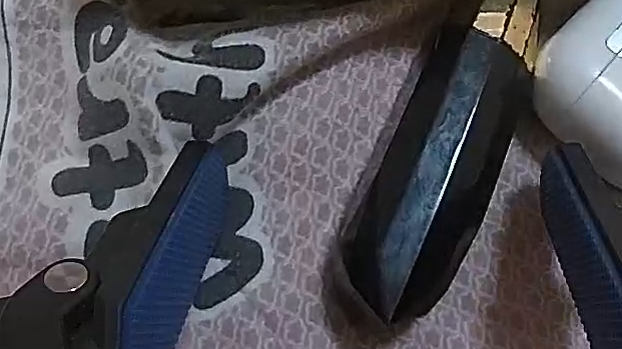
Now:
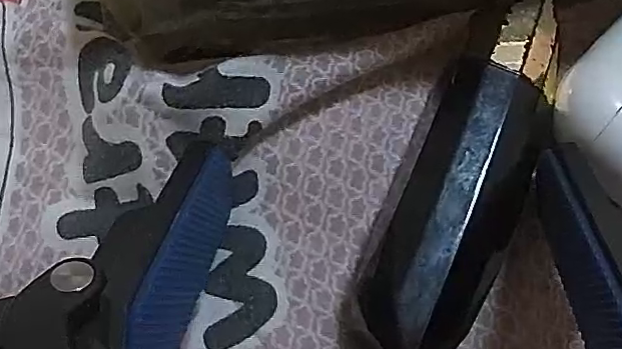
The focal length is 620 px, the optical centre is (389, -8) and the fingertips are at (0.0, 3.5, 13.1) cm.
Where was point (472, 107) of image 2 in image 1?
[454, 71]
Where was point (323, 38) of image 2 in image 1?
[311, 4]
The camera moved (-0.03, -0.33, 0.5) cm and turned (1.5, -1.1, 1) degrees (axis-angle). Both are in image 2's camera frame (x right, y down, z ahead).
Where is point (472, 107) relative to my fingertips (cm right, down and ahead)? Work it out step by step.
Match in image 1: (454, 71)
Lens distortion: small
Corrected for the turn = (454, 71) rotated by (-1.5, 1.1, -1) degrees = (468, 86)
Parallax in y = 86 - 107 = -21 px
Pixels from centre = 86 - (-8) = 94 px
Depth = (focal length * move down - pixels from centre * move ahead) / parallax = (620 * (-0.33) - 94 * 0.5) / (-21) = (-204.6 - 47) / (-21) = -251.6 / (-21) = 12.0 cm
Right of the camera = (x - centre x) * depth / focal length = (472 - 389) * 12.0 / 620 = 1.6 cm
Down from the camera = (y - centre y) * depth / focal length = (107 - (-8)) * 12.0 / 620 = 2.2 cm
From the fingertips = (right, down, depth) - fingertips = (1.6, 2.2, 12.0) - (0.0, 3.5, 13.1) = (1.6, -1.3, -1.1) cm
Between the fingers? maybe
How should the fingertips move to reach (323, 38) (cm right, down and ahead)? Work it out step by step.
Match in image 1: (311, 4)
Lens distortion: small
Corrected for the turn = (311, 4) rotated by (-1.5, 1.1, -1) degrees = (323, 21)
Parallax in y = 21 - 38 = -17 px
Pixels from centre = 21 - (-8) = 29 px
Depth = (focal length * move down - pixels from centre * move ahead) / parallax = (620 * (-0.33) - 29 * 0.5) / (-17) = (-204.6 - 14.5) / (-17) = -219.1 / (-17) = 12.9 cm
Right of the camera = (x - centre x) * depth / focal length = (323 - 389) * 12.9 / 620 = -1.4 cm
Down from the camera = (y - centre y) * depth / focal length = (38 - (-8)) * 12.9 / 620 = 1.0 cm
From the fingertips = (right, down, depth) - fingertips = (-1.4, 1.0, 12.9) - (0.0, 3.5, 13.1) = (-1.4, -2.5, -0.2) cm
Between the fingers? no
